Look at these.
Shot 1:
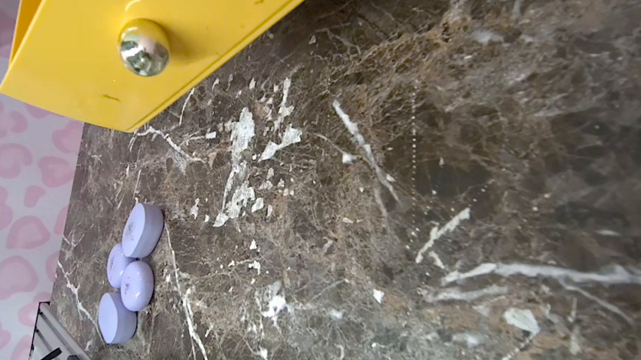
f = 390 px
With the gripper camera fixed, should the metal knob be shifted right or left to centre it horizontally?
right
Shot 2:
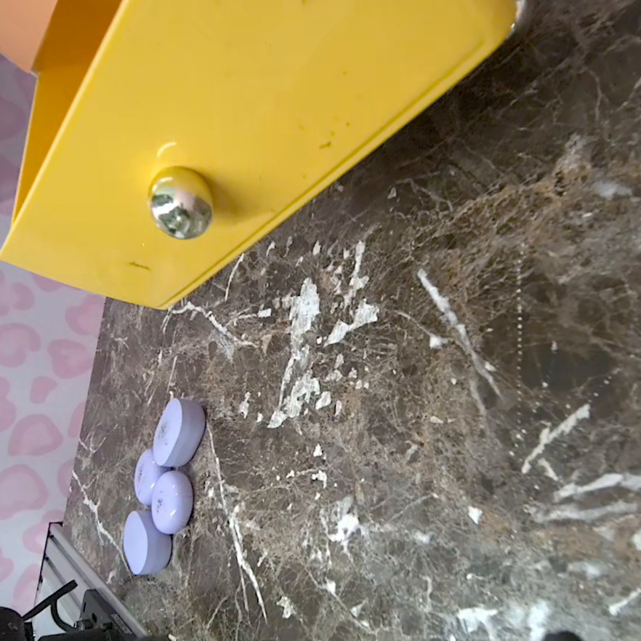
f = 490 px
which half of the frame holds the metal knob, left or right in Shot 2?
left
